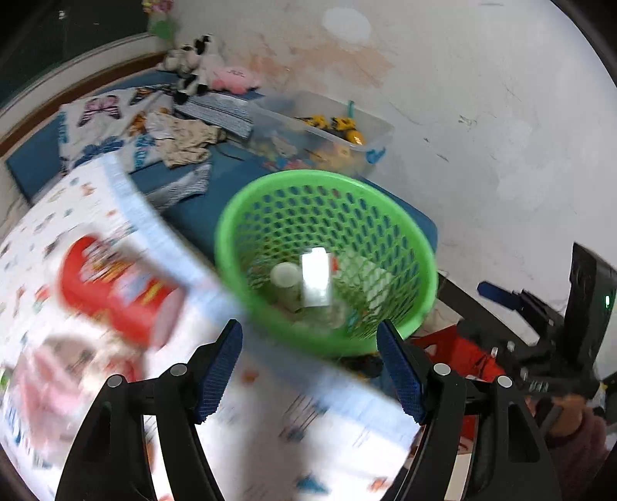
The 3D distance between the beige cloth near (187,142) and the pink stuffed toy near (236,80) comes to 36.1 cm.
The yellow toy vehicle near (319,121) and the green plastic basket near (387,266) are 50.9 cm apart.
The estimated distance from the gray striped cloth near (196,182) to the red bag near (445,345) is 88.3 cm.
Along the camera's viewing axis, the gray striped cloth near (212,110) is 82.9 cm out.
